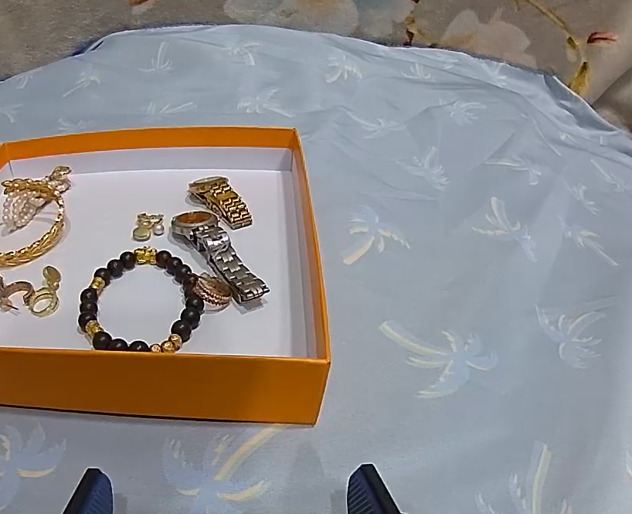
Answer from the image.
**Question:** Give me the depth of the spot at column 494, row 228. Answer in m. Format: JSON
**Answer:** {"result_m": 0.279}

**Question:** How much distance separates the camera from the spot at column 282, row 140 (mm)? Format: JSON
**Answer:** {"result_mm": 310}

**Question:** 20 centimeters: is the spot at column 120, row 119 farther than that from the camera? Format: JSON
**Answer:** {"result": true}

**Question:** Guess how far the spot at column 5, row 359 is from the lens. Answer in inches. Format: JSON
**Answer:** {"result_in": 5.1}

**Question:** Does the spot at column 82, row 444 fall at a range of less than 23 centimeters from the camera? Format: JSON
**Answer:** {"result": true}

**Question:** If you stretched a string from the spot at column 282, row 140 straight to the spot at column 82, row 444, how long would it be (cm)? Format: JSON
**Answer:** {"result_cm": 23.0}

